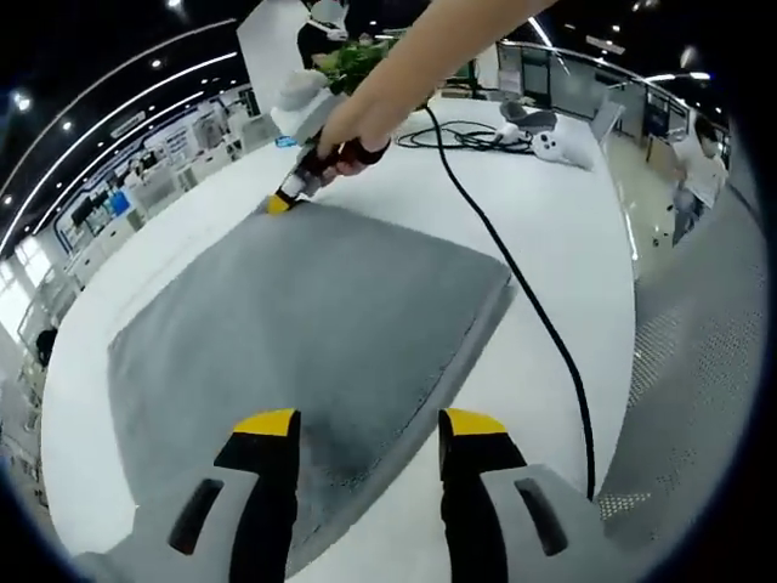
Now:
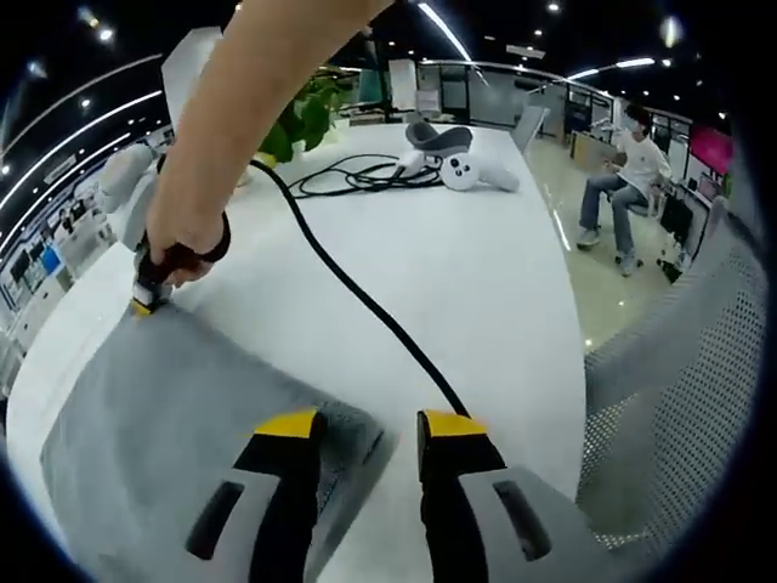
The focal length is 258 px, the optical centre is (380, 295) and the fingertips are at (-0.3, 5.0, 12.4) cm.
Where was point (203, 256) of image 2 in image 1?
[364, 156]
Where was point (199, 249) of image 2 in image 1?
[369, 147]
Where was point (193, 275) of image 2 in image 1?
[350, 170]
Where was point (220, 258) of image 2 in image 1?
[373, 163]
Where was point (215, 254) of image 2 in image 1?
[373, 157]
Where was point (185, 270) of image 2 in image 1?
[345, 164]
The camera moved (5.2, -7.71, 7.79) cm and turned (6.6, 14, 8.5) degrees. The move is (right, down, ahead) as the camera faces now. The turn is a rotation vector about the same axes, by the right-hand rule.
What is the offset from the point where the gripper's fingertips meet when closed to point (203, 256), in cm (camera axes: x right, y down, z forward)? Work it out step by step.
In image 1: (364, 156)
Lens distortion: too large to triangulate
Depth ≈ 17.9 cm
Right of the camera ≈ -15.0 cm
Down from the camera ≈ -3.2 cm
Offset = (right, down, depth) - fingertips = (-15.0, -3.2, 17.9) - (-0.3, 5.0, 12.4) = (-14.7, -8.2, 5.5) cm
Between the fingers? no
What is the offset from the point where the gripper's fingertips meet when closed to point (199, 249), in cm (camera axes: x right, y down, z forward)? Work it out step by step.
In image 1: (369, 147)
Lens distortion: too large to triangulate
Depth ≈ 15.2 cm
Right of the camera ≈ -13.2 cm
Down from the camera ≈ -3.3 cm
Offset = (right, down, depth) - fingertips = (-13.2, -3.3, 15.2) - (-0.3, 5.0, 12.4) = (-12.9, -8.3, 2.8) cm
Between the fingers? no
